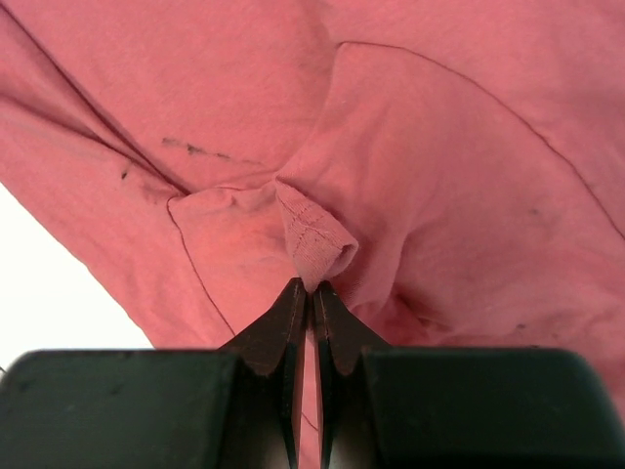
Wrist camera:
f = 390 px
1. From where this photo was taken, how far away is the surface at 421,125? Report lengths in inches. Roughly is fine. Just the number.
6
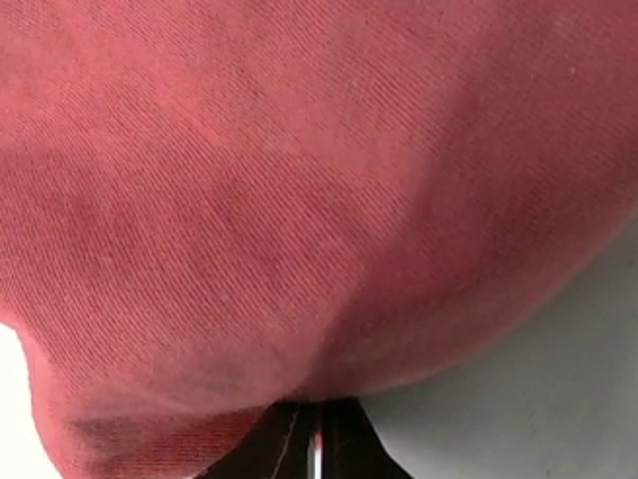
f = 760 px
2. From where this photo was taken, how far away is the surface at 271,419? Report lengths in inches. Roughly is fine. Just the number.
5
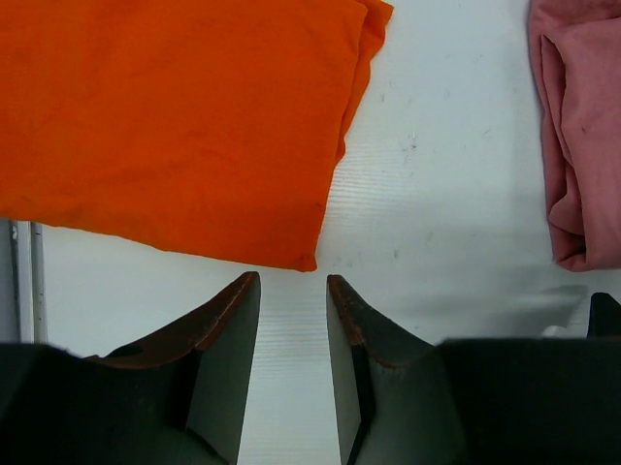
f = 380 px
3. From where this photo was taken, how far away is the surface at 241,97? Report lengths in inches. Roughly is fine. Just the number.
11
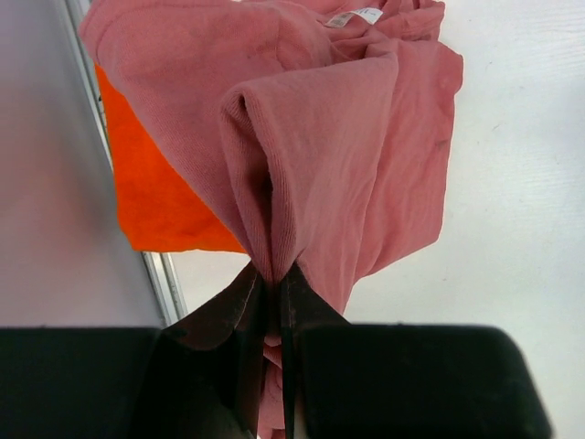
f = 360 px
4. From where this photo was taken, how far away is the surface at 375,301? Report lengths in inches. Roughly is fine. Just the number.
16
